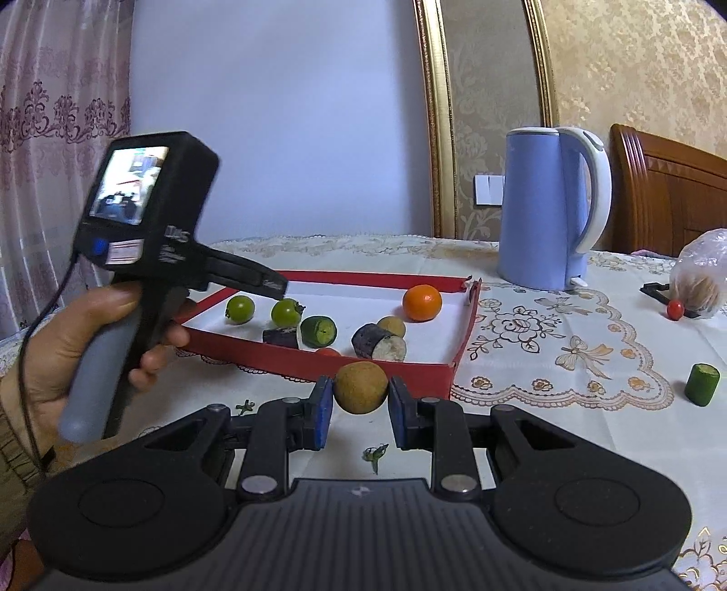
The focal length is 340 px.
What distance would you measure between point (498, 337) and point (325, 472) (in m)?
0.224

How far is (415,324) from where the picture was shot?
36.7 cm

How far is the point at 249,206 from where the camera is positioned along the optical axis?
116.4 centimetres

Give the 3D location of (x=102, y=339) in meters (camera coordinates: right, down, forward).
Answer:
(-0.143, 0.020, 0.148)

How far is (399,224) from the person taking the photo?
110.3 centimetres

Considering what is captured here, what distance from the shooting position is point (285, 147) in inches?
41.83

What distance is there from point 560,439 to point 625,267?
62.6 cm

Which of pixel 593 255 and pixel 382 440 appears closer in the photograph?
pixel 382 440

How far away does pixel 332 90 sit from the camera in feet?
3.158

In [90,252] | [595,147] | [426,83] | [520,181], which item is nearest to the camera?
[90,252]

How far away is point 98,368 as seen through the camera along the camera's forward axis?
144mm

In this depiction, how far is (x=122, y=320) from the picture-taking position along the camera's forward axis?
0.155 metres

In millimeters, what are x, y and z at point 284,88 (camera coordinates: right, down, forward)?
(-261, -742, 981)

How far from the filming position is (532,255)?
0.429 metres

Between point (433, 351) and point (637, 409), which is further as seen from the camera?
point (433, 351)

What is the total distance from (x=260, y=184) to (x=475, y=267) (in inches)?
34.57

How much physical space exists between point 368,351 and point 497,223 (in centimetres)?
83.1

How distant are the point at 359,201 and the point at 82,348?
103.4 cm

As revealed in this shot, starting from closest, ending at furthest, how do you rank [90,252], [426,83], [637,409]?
[90,252] < [637,409] < [426,83]

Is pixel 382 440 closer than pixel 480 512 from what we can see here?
No

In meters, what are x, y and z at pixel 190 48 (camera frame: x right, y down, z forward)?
(-0.677, -1.021, 0.941)

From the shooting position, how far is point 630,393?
21.1cm

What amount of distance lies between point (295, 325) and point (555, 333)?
0.929 ft
